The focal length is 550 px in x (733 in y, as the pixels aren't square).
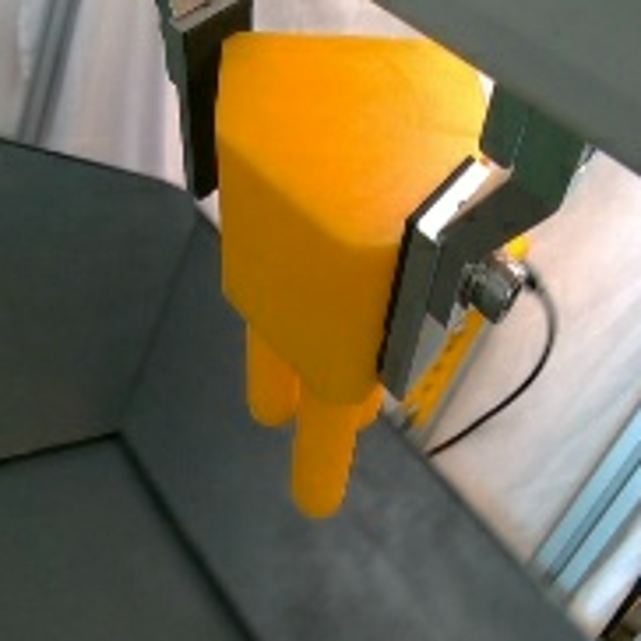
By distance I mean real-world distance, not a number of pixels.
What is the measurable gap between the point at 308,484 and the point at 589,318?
478mm

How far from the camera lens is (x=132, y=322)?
569 millimetres

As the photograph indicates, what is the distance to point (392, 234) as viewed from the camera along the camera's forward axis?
0.10m

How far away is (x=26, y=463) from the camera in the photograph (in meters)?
0.46

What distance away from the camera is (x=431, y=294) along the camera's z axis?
0.333ft

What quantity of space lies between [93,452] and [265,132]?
1.527 ft

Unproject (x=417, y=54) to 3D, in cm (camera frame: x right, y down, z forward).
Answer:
(2.3, -4.9, 14.0)

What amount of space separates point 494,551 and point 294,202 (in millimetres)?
453

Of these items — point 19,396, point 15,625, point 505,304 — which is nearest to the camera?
point 505,304

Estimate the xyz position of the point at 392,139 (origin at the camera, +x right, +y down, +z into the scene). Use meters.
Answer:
(0.015, -0.029, 0.122)

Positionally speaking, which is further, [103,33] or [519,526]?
[103,33]

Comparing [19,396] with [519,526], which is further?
[519,526]

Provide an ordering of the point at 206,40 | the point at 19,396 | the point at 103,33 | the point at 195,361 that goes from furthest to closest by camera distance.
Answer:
1. the point at 103,33
2. the point at 195,361
3. the point at 19,396
4. the point at 206,40

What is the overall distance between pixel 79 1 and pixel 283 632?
2.715ft

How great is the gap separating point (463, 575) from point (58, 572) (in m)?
0.34

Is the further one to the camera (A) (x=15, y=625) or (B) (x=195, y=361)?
(B) (x=195, y=361)

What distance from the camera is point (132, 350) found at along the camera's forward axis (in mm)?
566

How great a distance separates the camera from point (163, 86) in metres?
0.85

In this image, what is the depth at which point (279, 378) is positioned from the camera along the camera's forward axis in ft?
0.56

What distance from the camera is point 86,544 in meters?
0.44

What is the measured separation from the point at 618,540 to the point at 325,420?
470 mm

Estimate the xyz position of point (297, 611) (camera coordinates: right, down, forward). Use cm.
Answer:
(-2.0, 19.1, 47.1)

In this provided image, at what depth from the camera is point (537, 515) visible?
0.58 metres
